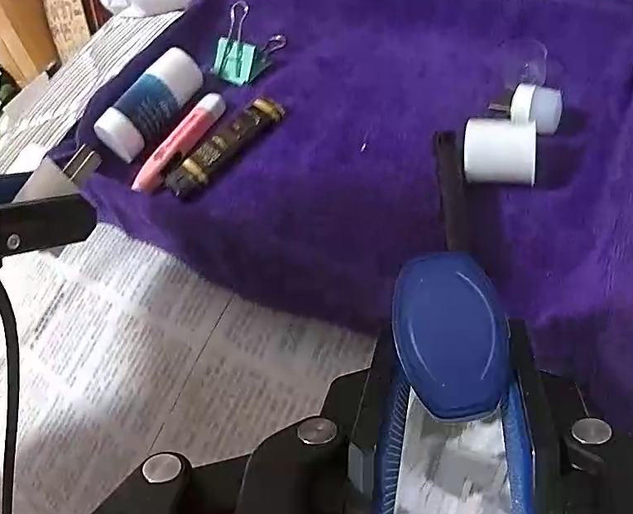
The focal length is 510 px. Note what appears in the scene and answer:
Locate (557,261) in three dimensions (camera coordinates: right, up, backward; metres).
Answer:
(0.098, -0.003, -0.192)

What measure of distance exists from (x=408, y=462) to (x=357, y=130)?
0.560 ft

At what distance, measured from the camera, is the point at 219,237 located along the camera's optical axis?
211mm

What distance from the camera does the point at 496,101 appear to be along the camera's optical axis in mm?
234

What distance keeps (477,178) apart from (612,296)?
8.8 centimetres

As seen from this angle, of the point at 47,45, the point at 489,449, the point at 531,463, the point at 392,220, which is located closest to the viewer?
the point at 531,463

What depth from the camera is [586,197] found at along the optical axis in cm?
20.2

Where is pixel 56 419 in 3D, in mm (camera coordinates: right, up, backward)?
(-139, -84, -231)

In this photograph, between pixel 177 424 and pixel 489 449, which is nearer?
pixel 489 449

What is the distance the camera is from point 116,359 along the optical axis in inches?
9.51

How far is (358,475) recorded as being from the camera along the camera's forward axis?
0.08 meters

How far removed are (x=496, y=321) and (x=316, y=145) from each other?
192 mm

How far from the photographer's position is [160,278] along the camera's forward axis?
0.26 metres

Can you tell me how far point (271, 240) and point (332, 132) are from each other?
9.8cm

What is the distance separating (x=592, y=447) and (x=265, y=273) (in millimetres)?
152

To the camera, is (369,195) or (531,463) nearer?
(531,463)

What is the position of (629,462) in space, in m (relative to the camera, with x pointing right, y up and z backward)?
(0.045, -0.033, -0.063)

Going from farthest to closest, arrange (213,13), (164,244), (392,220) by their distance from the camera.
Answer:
(213,13)
(164,244)
(392,220)

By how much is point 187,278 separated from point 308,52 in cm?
17.3

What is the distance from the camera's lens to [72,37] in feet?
2.54

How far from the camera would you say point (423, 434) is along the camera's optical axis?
17.9cm

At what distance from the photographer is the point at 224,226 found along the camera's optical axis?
0.693 feet

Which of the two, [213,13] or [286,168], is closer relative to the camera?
[286,168]
